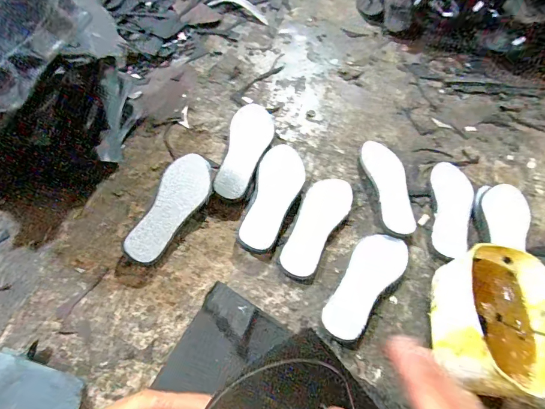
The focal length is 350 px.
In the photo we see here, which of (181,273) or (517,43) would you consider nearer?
(181,273)

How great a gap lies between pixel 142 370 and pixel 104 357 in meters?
0.06

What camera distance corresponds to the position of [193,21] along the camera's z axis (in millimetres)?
940

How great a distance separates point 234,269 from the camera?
24.22 inches

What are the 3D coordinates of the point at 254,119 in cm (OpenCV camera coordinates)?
(-4.0, -18.0, 73.6)

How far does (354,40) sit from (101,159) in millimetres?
735

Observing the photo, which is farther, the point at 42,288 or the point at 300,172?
the point at 300,172

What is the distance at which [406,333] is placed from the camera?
0.59 meters

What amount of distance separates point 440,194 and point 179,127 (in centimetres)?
55.6

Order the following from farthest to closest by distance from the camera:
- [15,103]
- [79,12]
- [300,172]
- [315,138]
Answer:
[315,138] > [300,172] > [79,12] > [15,103]

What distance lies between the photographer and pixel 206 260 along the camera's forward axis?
61.3cm

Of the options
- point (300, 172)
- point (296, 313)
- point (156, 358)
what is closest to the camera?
point (156, 358)

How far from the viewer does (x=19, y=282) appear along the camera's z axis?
1.786ft

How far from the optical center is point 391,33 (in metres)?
1.00

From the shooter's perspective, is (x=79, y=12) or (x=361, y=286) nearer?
(x=79, y=12)

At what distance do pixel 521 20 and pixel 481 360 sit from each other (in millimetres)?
852

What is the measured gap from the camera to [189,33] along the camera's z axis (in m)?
0.92

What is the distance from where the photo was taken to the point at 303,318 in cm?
58.5

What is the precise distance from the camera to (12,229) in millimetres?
610

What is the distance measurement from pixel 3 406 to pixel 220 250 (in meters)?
0.37

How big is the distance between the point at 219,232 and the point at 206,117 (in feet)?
0.90

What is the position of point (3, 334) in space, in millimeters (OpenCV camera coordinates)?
(-406, 196, 495)

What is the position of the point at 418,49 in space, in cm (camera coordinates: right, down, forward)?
(39.5, -42.3, 98.5)
